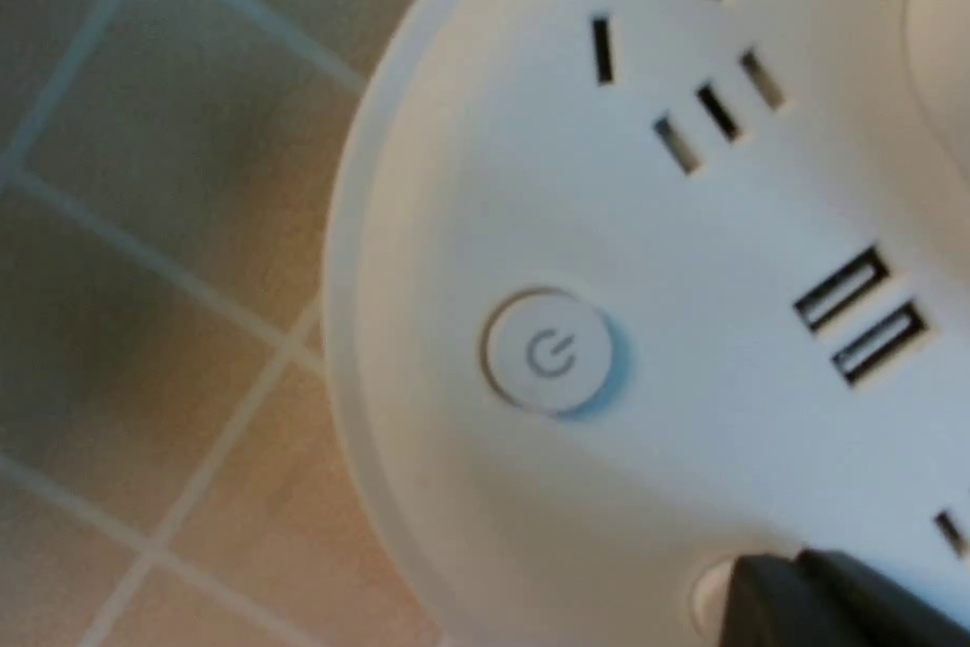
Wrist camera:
Grasp planning: width of the power button located at (550,351)? (in millimeters) Roughly is fine.
Answer: 15 mm
Determine the distance from the small round button located at (706,596) to the power button located at (550,351).
[A] 20 mm
[B] 75 mm
[C] 38 mm
[D] 10 mm
Answer: C
how far away is the power button located at (550,351) from the camera in this shot
[A] 112 mm
[B] 67 mm
Answer: A
distance from camera to the small round button located at (706,596)?
[A] 121 mm
[B] 75 mm
Answer: A
